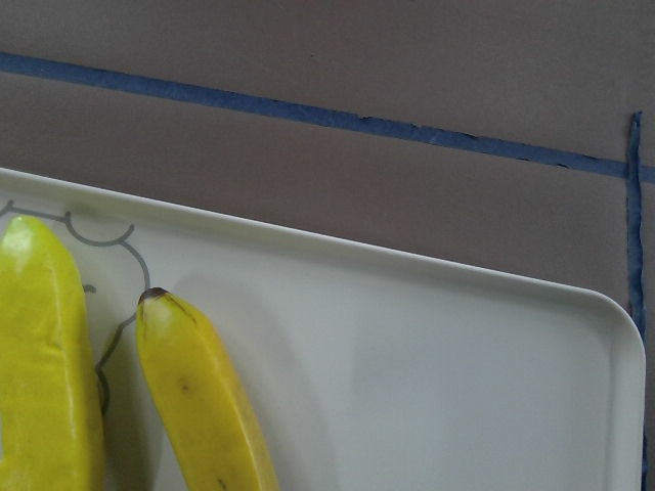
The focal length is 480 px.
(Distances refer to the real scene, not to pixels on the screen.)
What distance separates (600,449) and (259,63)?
266mm

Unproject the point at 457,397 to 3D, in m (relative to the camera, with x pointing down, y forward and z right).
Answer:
(0.074, 0.236, 0.064)

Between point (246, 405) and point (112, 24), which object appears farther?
point (112, 24)

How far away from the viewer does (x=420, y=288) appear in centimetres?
24.3

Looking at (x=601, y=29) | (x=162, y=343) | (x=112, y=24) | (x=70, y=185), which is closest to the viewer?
(x=162, y=343)

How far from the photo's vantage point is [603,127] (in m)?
0.280

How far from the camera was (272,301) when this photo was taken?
9.07 inches

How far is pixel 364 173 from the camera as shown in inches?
9.89

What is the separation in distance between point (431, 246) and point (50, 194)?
0.187 meters

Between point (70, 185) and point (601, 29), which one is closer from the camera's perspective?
point (70, 185)

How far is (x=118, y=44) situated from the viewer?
0.795 ft

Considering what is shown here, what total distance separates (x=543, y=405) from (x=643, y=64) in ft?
0.714

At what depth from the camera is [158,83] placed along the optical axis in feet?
0.795

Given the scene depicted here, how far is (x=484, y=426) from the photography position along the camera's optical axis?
0.236 m

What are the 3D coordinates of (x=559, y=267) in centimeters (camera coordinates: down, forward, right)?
(1.1, 25.9, 12.6)

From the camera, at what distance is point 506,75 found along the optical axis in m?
0.275

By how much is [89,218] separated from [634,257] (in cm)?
28.9

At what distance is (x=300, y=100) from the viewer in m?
0.253

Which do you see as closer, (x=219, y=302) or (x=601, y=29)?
(x=219, y=302)

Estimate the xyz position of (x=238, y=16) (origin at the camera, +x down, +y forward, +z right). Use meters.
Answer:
(-0.124, 0.256, -0.048)

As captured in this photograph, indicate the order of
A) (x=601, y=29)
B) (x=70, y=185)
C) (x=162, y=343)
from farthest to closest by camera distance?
(x=601, y=29)
(x=70, y=185)
(x=162, y=343)

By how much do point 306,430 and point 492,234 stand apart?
0.457 feet

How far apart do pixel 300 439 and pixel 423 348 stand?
0.074 metres
